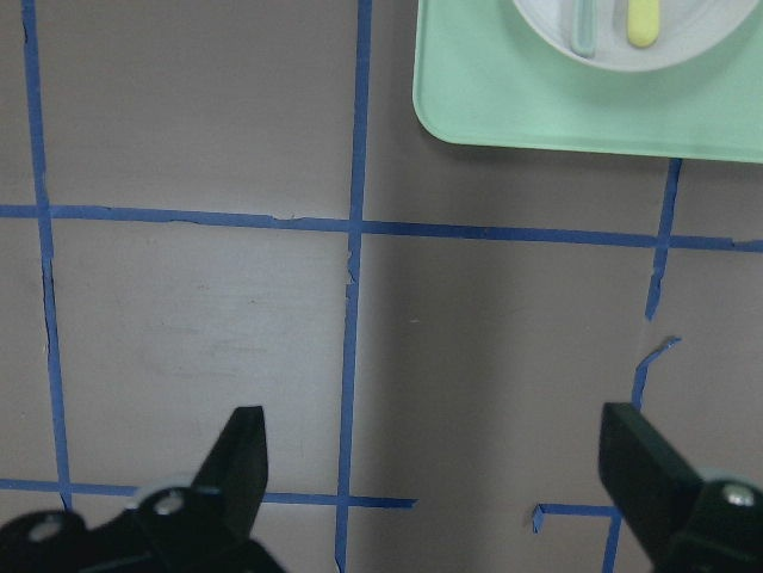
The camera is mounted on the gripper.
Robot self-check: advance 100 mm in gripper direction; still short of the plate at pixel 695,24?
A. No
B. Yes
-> B.
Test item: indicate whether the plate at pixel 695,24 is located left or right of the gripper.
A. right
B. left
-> A.
